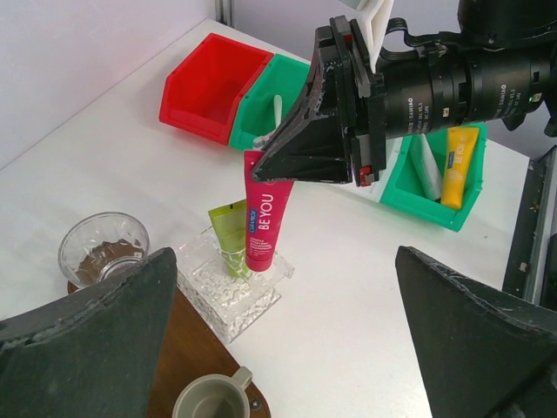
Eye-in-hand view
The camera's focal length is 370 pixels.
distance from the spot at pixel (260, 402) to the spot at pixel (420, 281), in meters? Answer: It comes to 0.328 m.
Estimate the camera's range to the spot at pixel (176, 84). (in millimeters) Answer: Its depth is about 589 mm.
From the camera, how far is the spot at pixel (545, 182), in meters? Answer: Depth: 0.640 m.
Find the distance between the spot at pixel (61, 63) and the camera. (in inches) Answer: 21.8 in from the camera.
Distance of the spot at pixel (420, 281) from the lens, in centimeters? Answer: Somewhere near 12.1 cm.
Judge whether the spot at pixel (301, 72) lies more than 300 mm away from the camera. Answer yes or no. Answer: yes
